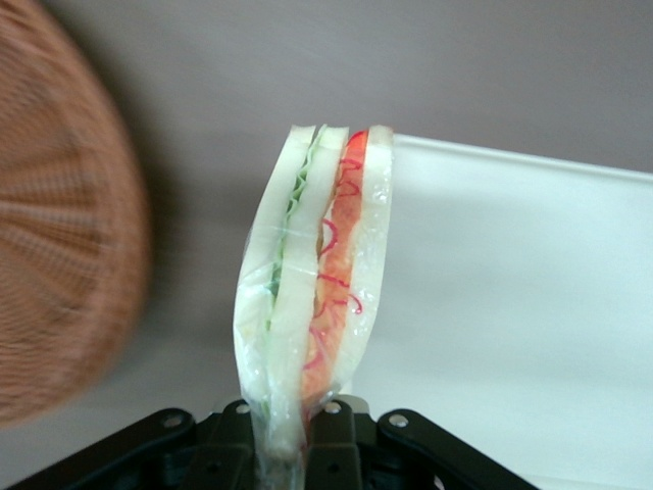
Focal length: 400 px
Is it the spot at pixel (112, 391) or the spot at pixel (348, 409) that's closer to the camera? Answer: Of the two, the spot at pixel (112, 391) and the spot at pixel (348, 409), the one nearest the camera is the spot at pixel (348, 409).
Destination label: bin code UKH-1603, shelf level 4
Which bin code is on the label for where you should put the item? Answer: The bin code is UKH-1603.
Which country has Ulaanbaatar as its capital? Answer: Mongolia
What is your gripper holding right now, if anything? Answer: The gripper is holding a sandwich in clear plastic wrap.
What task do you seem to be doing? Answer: Picking up and moving a food item
Depth comparison between the spot at pixel (73, 228) and the sandwich seen at (311, 297): which is farther? Answer: Of the spot at pixel (73, 228) and the sandwich seen at (311, 297), the more remote from the camera is the spot at pixel (73, 228).
Distance from camera: which is greater, the spot at pixel (366, 353) or the spot at pixel (492, 45)? Answer: Measured from the camera, the farther of the spot at pixel (366, 353) and the spot at pixel (492, 45) is the spot at pixel (366, 353).
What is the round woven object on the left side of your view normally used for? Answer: Holding or serving items
